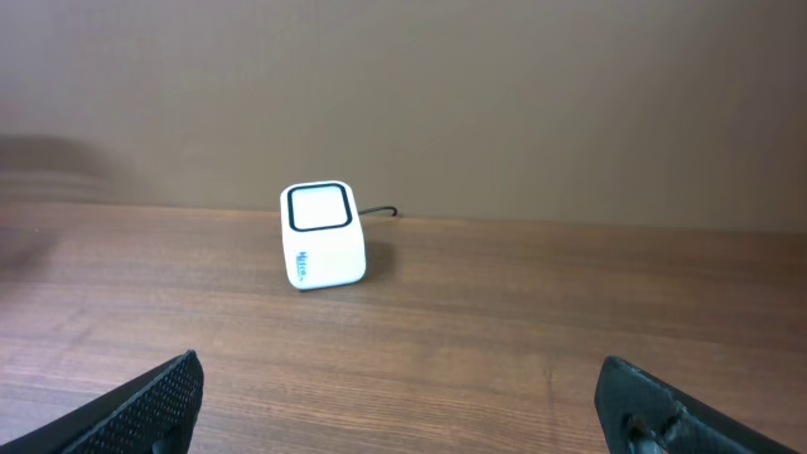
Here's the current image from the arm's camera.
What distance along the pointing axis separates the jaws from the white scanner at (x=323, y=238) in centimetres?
Close to 34.2 cm.
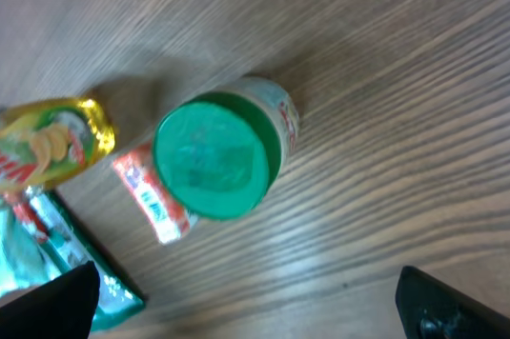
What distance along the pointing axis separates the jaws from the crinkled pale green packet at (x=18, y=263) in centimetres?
Close to 20.6 cm.
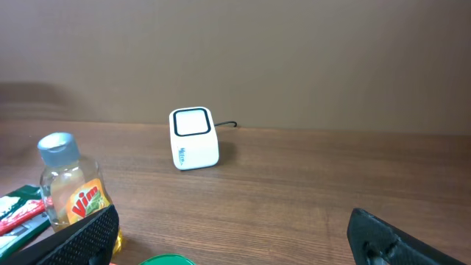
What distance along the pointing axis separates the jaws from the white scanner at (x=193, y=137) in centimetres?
Close to 34.9 cm.
